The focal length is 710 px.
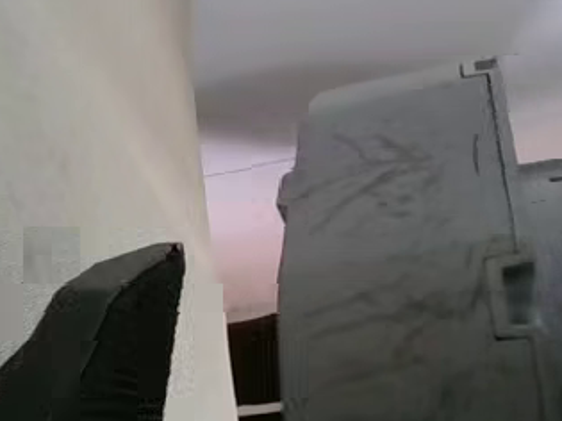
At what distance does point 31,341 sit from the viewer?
7.5 centimetres

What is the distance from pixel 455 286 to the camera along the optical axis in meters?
0.084

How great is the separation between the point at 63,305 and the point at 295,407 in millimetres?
29

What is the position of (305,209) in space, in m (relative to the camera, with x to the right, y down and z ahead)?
(0.003, 0.000, 0.098)

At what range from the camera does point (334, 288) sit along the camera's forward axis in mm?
89

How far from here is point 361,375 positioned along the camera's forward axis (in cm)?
8.2

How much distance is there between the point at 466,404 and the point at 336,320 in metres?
0.018

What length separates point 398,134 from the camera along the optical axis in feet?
0.337

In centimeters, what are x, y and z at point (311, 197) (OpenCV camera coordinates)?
(0.4, -0.2, 9.9)

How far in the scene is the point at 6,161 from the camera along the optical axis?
0.215 metres

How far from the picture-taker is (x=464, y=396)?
7.8 centimetres

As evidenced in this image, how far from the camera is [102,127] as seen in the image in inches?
12.54

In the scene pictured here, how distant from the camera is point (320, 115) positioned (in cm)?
11.3

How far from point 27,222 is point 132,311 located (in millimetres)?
145

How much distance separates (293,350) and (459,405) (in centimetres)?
2.0

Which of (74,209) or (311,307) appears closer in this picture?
(311,307)

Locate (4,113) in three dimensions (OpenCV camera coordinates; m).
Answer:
(-0.085, -0.030, 0.219)

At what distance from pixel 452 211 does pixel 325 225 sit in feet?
0.055

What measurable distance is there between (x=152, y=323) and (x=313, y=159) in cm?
3.3
